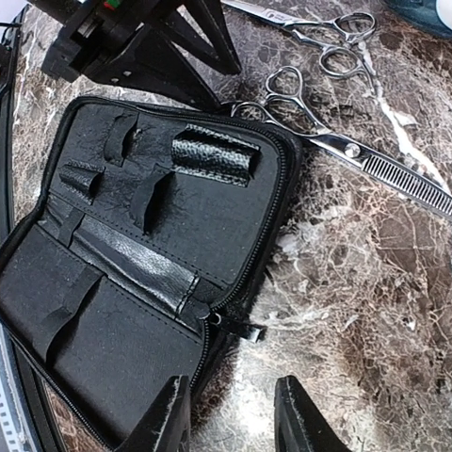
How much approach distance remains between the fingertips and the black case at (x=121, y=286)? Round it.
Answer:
10 cm
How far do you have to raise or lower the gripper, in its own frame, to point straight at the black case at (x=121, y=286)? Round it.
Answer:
down 3 cm
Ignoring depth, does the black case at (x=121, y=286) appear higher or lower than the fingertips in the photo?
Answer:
higher
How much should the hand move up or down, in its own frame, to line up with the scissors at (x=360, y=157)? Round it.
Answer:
up 5 cm
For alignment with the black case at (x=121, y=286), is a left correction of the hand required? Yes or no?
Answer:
yes
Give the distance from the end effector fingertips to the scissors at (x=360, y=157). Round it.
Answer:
13 cm
